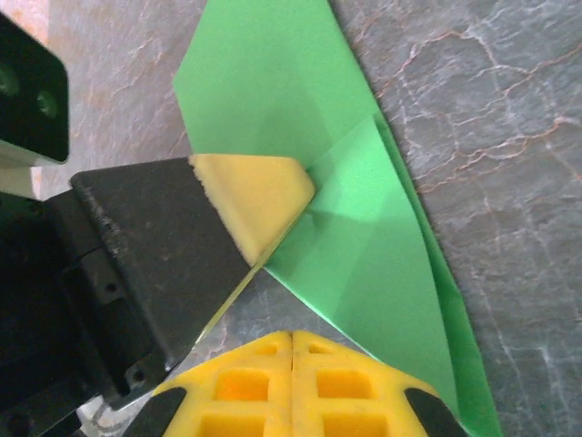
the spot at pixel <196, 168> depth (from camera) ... 0.099m
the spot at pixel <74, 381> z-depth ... 0.098m
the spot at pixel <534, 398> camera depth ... 0.080m
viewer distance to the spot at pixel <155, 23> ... 0.240m
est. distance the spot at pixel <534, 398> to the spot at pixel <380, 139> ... 0.075m
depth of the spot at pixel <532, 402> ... 0.080m
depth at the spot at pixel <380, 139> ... 0.107m
